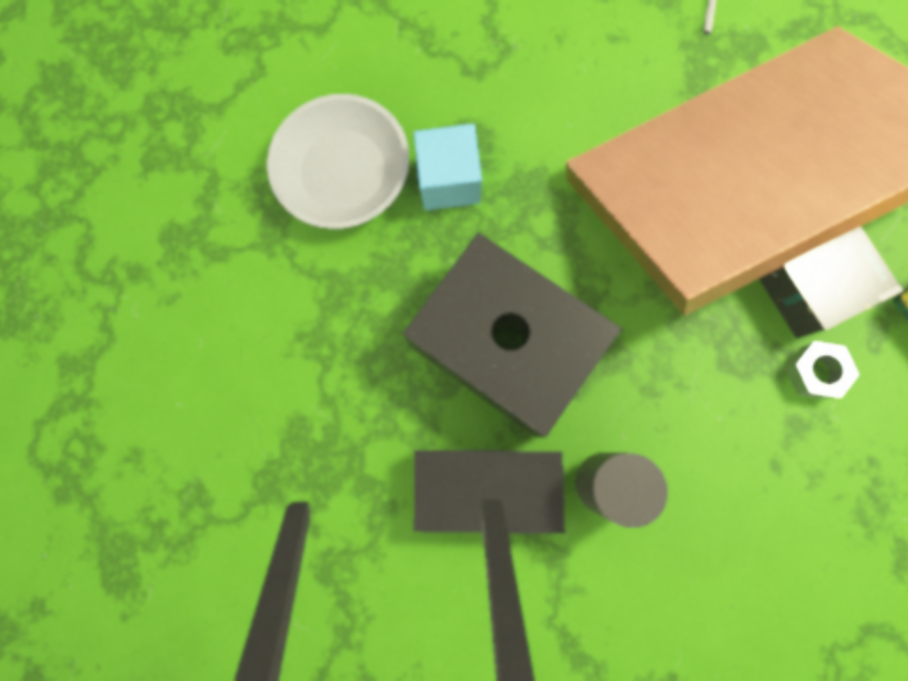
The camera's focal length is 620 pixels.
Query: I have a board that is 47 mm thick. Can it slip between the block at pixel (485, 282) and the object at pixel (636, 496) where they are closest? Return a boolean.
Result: False
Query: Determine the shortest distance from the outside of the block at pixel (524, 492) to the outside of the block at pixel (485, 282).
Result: 7 mm
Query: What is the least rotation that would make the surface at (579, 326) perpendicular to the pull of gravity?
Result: 0 deg
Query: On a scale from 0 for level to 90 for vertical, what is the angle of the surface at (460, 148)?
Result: 0 deg
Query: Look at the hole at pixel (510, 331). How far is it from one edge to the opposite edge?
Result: 19 mm
